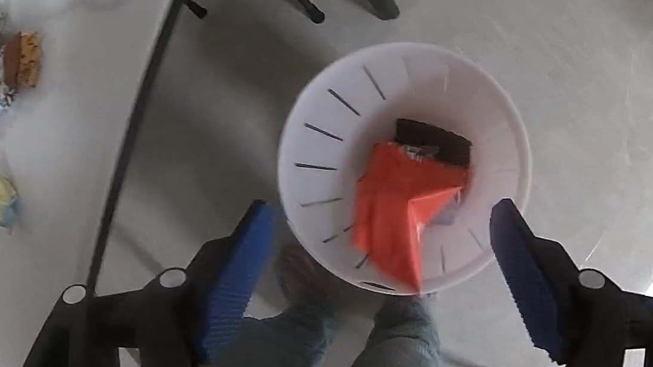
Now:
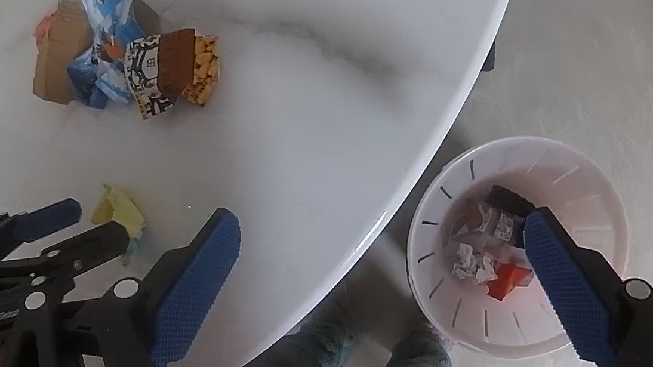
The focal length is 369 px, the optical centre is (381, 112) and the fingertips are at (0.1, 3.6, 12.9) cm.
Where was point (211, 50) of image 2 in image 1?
[32, 42]
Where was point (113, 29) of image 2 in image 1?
out of view
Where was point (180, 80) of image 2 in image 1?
[13, 71]
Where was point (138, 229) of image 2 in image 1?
[8, 199]
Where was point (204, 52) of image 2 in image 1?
[27, 45]
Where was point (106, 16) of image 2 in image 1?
out of view
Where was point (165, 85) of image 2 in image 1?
[7, 79]
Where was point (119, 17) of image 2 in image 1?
out of view
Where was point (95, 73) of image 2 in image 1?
out of view
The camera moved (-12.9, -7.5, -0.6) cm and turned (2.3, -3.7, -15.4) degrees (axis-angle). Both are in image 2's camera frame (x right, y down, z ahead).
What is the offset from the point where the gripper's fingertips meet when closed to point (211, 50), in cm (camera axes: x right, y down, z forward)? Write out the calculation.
In image 1: (32, 42)
Lens distortion: too large to triangulate
Estimated depth ~ 20.7 cm
Right of the camera ~ -10.4 cm
Down from the camera ~ -3.8 cm
Offset = (right, down, depth) - fingertips = (-10.4, -3.8, 20.7) - (0.1, 3.6, 12.9) = (-10.5, -7.4, 7.8) cm
Between the fingers? no
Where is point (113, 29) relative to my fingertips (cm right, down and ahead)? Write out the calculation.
In image 1: out of view, so can't triangulate
Estimated depth ~ 20.6 cm
Right of the camera ~ -19.0 cm
Down from the camera ~ -5.9 cm
Offset = (right, down, depth) - fingertips = (-19.0, -5.9, 20.6) - (0.1, 3.6, 12.9) = (-19.1, -9.5, 7.7) cm
Between the fingers? no
